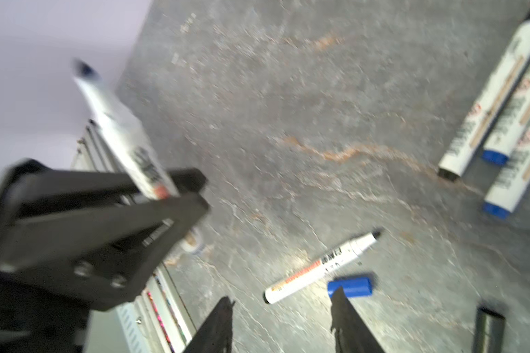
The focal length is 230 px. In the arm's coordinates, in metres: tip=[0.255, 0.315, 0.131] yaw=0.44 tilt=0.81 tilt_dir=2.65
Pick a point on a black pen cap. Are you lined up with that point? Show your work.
Black pen cap: pixel (487, 338)
Spot straight below the gripper: (355, 260)
Offset right in the image ≈ 0.080 m
Offset up in the image ≈ -0.034 m
Image right, in the arm's axes = (cos(yaw), sin(yaw)) = (cos(0.44), sin(0.44)) = (0.905, 0.426)
Image up, in the arm's axes = (-sin(yaw), cos(yaw)) = (-0.426, 0.905)
Move = offset right * image right + offset up * image up = 0.080 * (0.905, 0.426) + (-0.034) * (-0.426, 0.905) = (0.087, 0.003) m
Target = tip + move = (0.255, 0.315) + (0.087, 0.003) = (0.342, 0.318) m
Distance to move = sqrt(0.087^2 + 0.003^2) = 0.087 m
Lined up (within 0.02 m)? 0.087 >= 0.02, so no
